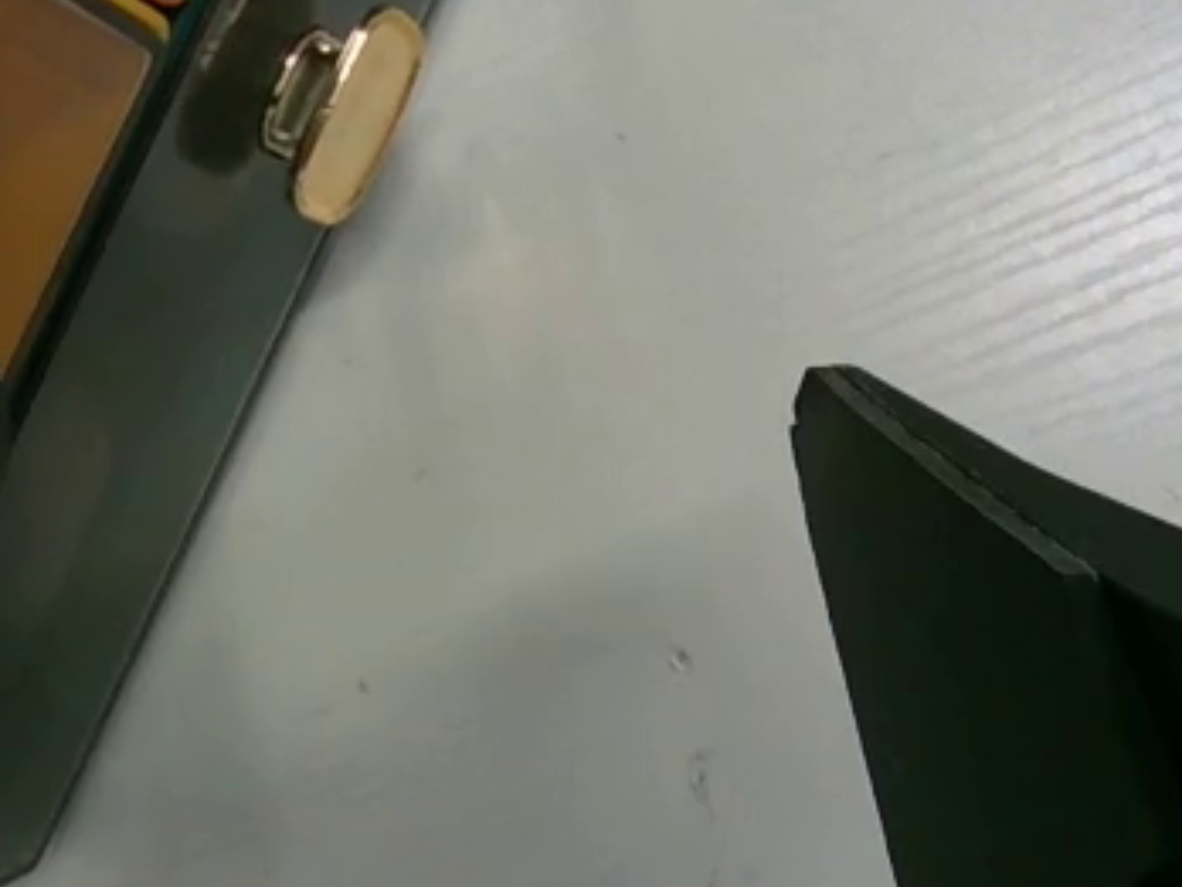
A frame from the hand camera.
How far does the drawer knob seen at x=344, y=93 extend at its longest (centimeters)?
3.4 cm
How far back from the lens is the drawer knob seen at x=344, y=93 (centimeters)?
21.5 cm
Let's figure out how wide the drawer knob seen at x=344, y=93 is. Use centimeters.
2.2 cm
